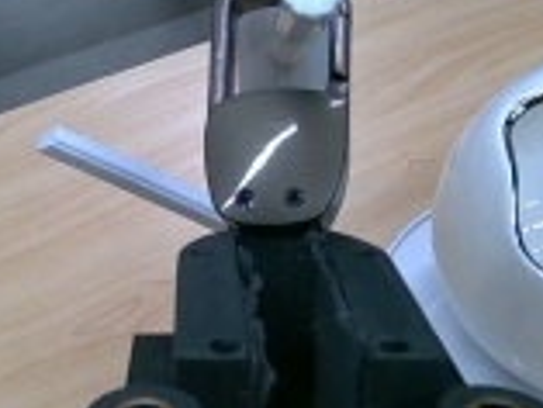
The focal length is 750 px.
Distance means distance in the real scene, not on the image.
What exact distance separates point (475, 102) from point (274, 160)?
372 millimetres

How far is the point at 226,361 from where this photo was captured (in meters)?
0.077

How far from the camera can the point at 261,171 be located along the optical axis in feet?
0.361

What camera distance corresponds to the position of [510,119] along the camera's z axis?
0.849 feet

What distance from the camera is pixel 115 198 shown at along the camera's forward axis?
39.6 centimetres

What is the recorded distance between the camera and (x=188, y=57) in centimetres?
50.3

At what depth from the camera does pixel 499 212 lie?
244mm

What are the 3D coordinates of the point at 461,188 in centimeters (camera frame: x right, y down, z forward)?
(6.4, -0.5, 26.4)

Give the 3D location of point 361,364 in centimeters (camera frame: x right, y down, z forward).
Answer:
(0.9, 1.7, 7.9)

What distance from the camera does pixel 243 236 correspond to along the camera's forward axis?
0.374 feet

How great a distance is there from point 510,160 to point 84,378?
0.187 meters

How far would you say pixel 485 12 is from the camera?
541 mm

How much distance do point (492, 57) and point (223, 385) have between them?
45.6cm

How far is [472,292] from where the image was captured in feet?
0.865

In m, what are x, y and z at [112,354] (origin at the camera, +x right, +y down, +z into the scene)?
(-0.069, 0.065, 0.317)
